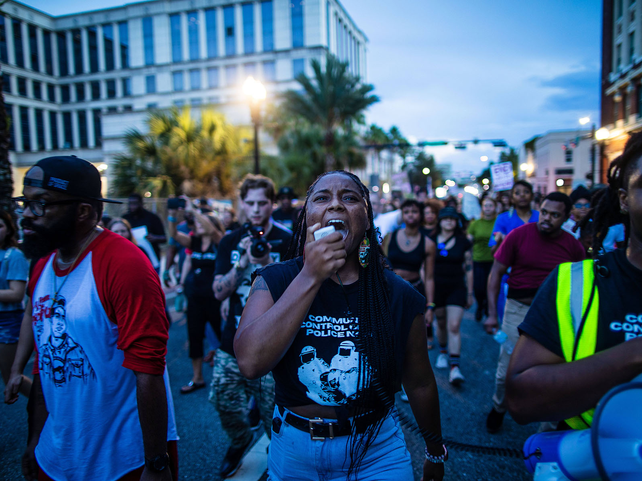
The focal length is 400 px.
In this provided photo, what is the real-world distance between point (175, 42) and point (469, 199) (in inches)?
1904

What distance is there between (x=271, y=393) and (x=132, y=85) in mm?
55296

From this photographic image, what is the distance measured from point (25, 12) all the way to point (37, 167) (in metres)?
59.2

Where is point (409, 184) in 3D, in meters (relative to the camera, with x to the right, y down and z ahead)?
(5.35, -3.36, 24.37)

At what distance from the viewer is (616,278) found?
4.31 feet

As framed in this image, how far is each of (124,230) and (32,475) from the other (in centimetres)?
323

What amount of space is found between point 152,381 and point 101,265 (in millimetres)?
597

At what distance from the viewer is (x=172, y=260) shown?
24.6 ft

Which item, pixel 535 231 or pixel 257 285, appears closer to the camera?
pixel 257 285

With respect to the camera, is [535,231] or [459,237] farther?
[459,237]

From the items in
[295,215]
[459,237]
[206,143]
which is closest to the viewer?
[459,237]

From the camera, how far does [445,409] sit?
4.24 metres

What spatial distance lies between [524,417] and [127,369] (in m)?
1.70

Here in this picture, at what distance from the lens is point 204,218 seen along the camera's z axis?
4968 millimetres

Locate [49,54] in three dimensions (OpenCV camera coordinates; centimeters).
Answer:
(-3384, -2320, 5085)

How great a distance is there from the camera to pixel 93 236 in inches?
82.1

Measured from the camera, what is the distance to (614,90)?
91.6 feet

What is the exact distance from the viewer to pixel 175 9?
157 feet

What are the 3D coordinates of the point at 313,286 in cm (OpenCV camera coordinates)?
(-3, 16, 140)

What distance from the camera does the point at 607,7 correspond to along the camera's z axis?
92.8 feet

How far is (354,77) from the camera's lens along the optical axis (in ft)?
74.6

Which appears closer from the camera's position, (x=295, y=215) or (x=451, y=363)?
(x=451, y=363)

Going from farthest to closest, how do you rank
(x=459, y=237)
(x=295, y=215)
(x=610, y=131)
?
1. (x=610, y=131)
2. (x=295, y=215)
3. (x=459, y=237)
